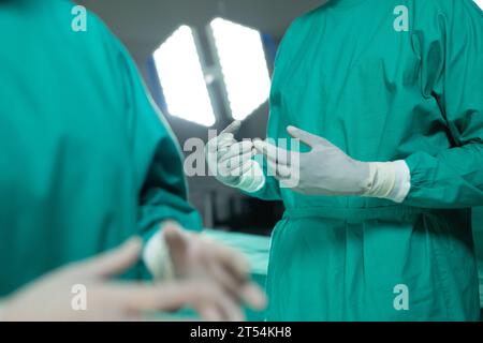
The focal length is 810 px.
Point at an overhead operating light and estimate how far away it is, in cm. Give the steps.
Pixel: (242, 66)
Edge pixels: (231, 21), (252, 112)
Size in the image = √((252 - 231)² + (112 - 21)²) = 93 px
True size ≈ 34.1 cm
Distance from the camera = focal length · true size / size in the image = 810 · 34.1 / 93 = 297.0 cm
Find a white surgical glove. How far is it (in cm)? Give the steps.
Pixel: (334, 170)
Edge pixels: (255, 148), (409, 187)
Size in the image = √((409 - 255)² + (187 - 148)²) = 159 px
True size ≈ 26.2 cm
Distance from the camera = focal length · true size / size in the image = 810 · 26.2 / 159 = 133.5 cm
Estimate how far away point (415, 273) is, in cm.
136.3
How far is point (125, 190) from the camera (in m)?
1.114
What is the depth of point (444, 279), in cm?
137.6
